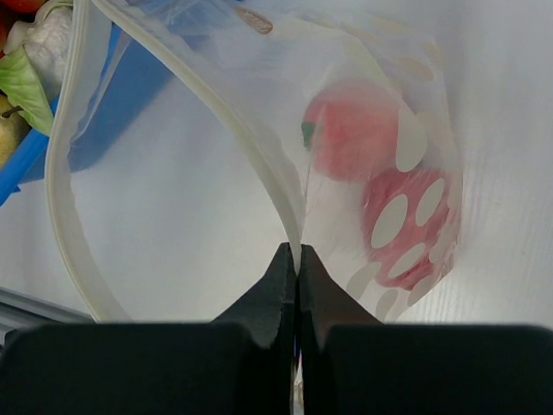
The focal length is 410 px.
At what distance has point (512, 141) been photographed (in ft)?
1.02

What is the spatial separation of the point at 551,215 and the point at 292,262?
0.931ft

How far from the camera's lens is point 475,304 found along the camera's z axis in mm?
338

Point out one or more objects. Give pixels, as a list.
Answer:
- bag [381,83]
- pale zipper [59,208]

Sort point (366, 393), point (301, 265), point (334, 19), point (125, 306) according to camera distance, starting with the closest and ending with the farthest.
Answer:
1. point (366, 393)
2. point (301, 265)
3. point (334, 19)
4. point (125, 306)

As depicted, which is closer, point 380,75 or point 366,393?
point 366,393

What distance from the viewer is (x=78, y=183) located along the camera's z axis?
0.49 metres

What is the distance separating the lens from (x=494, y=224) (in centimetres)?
32.5

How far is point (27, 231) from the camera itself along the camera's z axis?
0.53 meters

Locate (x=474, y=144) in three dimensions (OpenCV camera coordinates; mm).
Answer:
(164, -52, 323)

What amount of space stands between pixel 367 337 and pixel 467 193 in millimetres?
335

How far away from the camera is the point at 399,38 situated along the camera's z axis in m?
0.33

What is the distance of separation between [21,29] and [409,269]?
376 mm

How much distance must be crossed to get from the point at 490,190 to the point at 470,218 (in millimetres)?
28

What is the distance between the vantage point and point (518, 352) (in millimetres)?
31

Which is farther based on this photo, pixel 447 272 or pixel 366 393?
pixel 447 272

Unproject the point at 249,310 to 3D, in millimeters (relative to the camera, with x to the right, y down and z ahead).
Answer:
(-6, 22, 87)

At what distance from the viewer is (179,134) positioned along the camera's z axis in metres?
0.43
